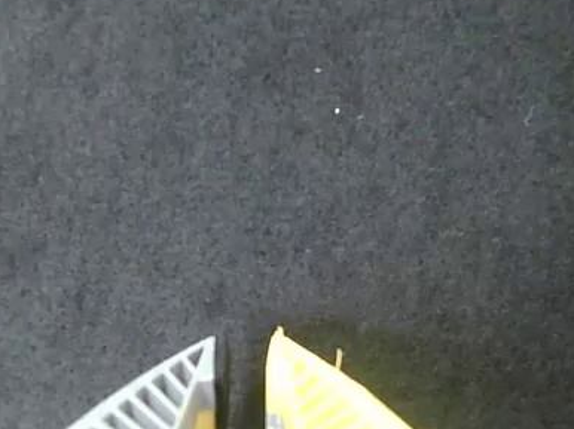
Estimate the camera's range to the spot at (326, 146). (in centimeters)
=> Looks like 13.9 centimeters.
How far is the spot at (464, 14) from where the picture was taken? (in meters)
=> Depth: 0.141 meters.
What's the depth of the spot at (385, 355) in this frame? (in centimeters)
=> Close to 13.3 centimeters.
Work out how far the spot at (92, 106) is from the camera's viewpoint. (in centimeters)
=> The camera is 14.3 centimeters from the spot at (92, 106).
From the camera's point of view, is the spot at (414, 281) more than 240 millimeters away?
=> No
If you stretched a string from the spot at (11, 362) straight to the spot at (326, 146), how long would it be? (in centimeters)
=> That's roughly 7.9 centimeters.
